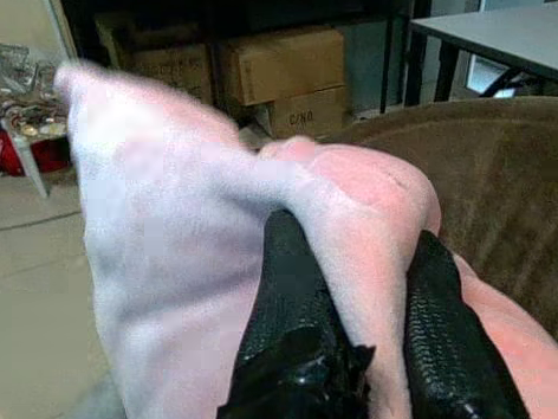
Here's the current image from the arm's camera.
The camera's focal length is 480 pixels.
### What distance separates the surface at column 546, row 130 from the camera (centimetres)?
Estimated at 54.2 centimetres.

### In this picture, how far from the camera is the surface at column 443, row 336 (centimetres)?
Looks like 6.0 centimetres.

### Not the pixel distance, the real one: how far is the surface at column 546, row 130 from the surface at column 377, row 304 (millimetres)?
Approximately 580 millimetres.

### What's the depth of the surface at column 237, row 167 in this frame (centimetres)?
It's roughly 11.0 centimetres from the lens.

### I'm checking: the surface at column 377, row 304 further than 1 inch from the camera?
Yes

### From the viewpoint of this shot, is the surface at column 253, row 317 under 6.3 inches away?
Yes

